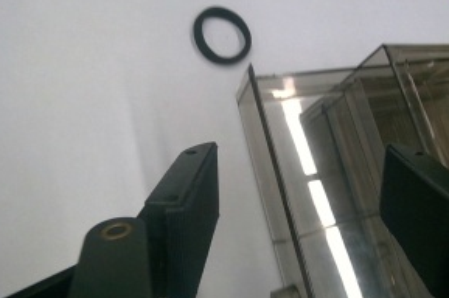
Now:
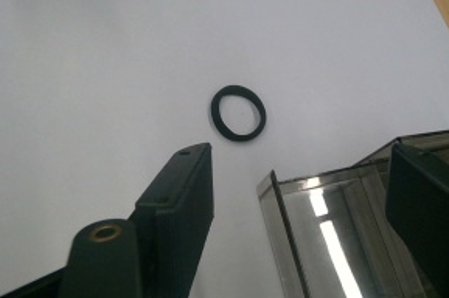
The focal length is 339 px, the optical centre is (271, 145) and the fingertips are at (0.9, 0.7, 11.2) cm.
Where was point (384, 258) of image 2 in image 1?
[363, 171]
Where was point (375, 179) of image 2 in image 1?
[360, 99]
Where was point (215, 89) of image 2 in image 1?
[197, 10]
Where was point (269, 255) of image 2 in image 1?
[250, 174]
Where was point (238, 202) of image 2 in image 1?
[220, 125]
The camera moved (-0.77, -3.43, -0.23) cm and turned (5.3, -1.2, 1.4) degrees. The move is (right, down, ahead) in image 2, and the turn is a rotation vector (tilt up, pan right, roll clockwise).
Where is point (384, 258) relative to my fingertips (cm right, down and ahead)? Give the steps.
Match in image 1: (363, 171)
Lens distortion: small
Corrected for the turn = (363, 171) rotated by (-5.3, 1.2, -1.4) degrees = (373, 201)
Parallax in y = 201 − 258 = -57 px
Pixels from centre = 201 − 145 = 56 px
Depth = (focal length × move down − pixels from centre × move ahead) ÷ parallax = (339 × (-3.43) − 56 × (-0.23)) ÷ (-57) = (-1162.77 − (-12.88)) ÷ (-57) = -1149.89 ÷ (-57) = 20.2 cm
Right of the camera = (x − centre x) × depth ÷ focal length = (384 − 271) × 20.2 ÷ 339 = 6.7 cm
Down from the camera = (y − centre y) × depth ÷ focal length = (258 − 145) × 20.2 ÷ 339 = 6.7 cm
From the fingertips = (right, down, depth) − fingertips = (6.7, 6.7, 20.2) − (0.9, 0.7, 11.2) = (5.8, 6.0, 9.0) cm
If I closed now, would that point be between the fingertips? no
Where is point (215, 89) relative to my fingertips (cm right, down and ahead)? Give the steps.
Match in image 1: (197, 10)
Lens distortion: small
Corrected for the turn = (197, 10) rotated by (-5.3, 1.2, -1.4) degrees = (204, 47)
Parallax in y = 47 − 89 = -42 px
Pixels from centre = 47 − 145 = -98 px
Depth = (focal length × move down − pixels from centre × move ahead) ÷ parallax = (339 × (-3.43) − (-98) × (-0.23)) ÷ (-42) = (-1162.77 − 22.54) ÷ (-42) = -1185.31 ÷ (-42) = 28.2 cm
Right of the camera = (x − centre x) × depth ÷ focal length = (215 − 271) × 28.2 ÷ 339 = -4.7 cm
Down from the camera = (y − centre y) × depth ÷ focal length = (89 − 145) × 28.2 ÷ 339 = -4.7 cm
From the fingertips = (right, down, depth) − fingertips = (-4.7, -4.7, 28.2) − (0.9, 0.7, 11.2) = (-5.6, -5.4, 17.0) cm
If I closed now, would that point be between the fingertips? no
